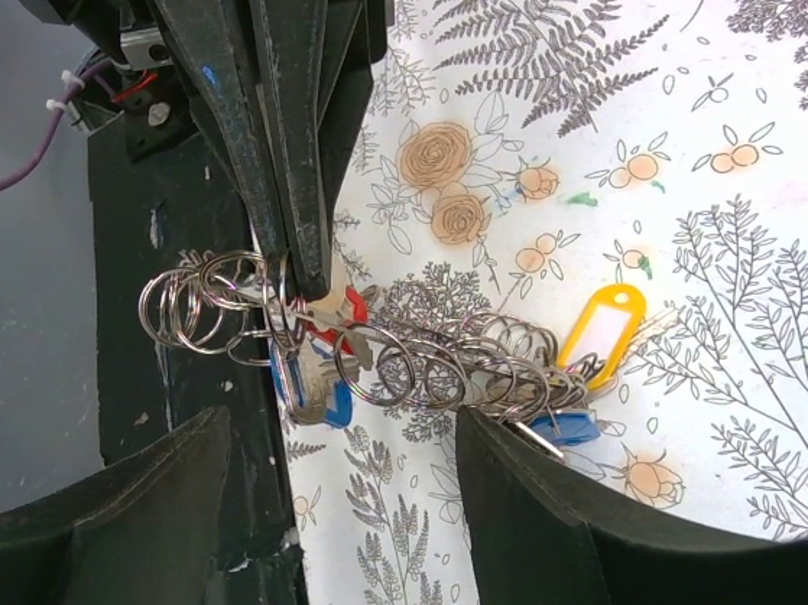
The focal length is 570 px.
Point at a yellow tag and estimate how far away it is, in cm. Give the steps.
Location: (613, 314)
Endpoints: (578, 319), (627, 346)
Size in pixels = √((627 - 578)² + (346 - 319)²) = 56 px
True size ≈ 2.2 cm
Distance = focal length × true size / size in pixels = 570 × 2.2 / 56 = 22.4 cm
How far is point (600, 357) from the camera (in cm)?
22.9
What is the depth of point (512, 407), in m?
0.227
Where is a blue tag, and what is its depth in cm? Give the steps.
Location: (578, 428)
Endpoints: (536, 434), (596, 424)
Size in pixels = √((596 - 536)² + (434 - 424)²) = 61 px
True size ≈ 2.3 cm
Distance = focal length × true size / size in pixels = 570 × 2.3 / 61 = 21.5 cm
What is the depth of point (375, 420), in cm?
26.6
